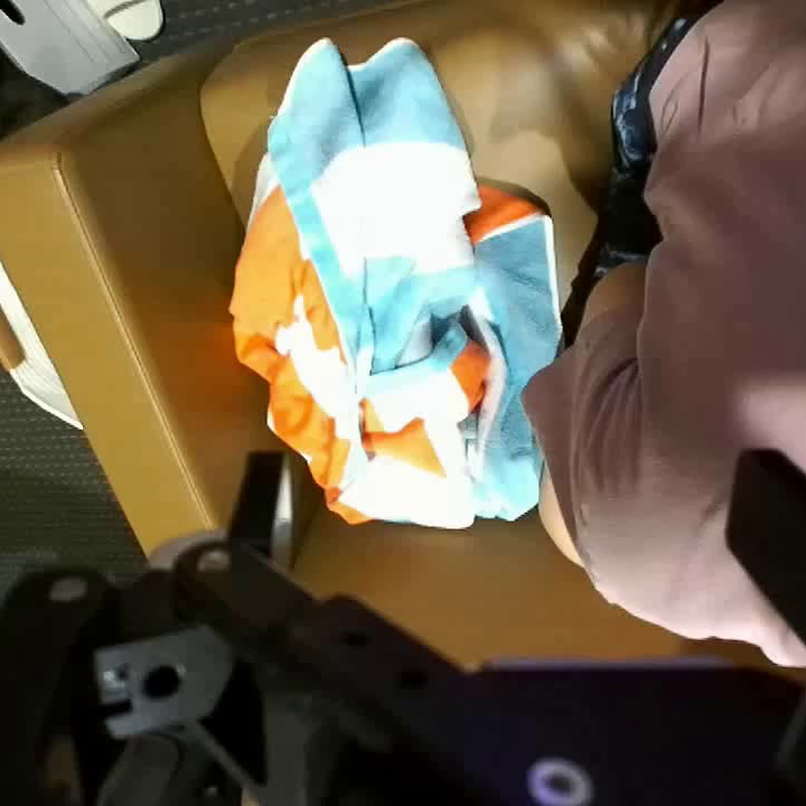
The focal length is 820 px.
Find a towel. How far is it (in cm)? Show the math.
Location: (394, 283)
Edge pixels: (235, 272), (555, 291)
Apparent span = sqrt((555 - 235)^2 + (291 - 272)^2) = 321 px
Real span ≈ 31.8 cm
Distance from the camera = focal length * real span / apparent span = 820 * 31.8 / 321 = 81.2 cm
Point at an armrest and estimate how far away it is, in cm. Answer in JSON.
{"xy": [101, 191], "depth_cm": 69.4}
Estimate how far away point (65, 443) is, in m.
1.80
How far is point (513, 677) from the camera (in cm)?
9.1
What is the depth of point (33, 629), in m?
0.10
